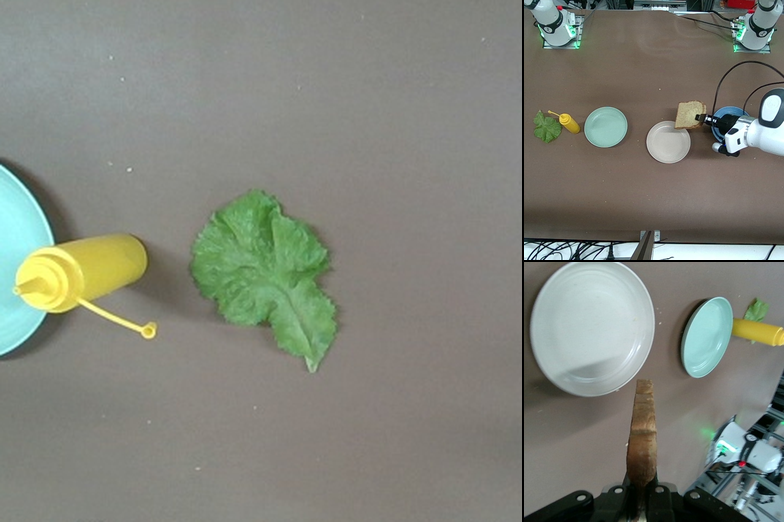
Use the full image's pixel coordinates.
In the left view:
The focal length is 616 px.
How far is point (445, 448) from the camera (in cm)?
59.3
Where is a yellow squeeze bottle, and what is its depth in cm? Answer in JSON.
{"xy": [83, 272], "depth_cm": 44.7}
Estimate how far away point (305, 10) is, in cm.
51.5
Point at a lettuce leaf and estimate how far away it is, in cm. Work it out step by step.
Pixel: (267, 277)
Opposite edges: (206, 222), (336, 331)
Apparent size = √((336 − 206)² + (331 − 222)²) = 170 px
True size ≈ 15.4 cm
Depth = focal length × true size ÷ apparent size = 616 × 15.4 ÷ 170 = 55.8 cm
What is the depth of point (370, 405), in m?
0.588
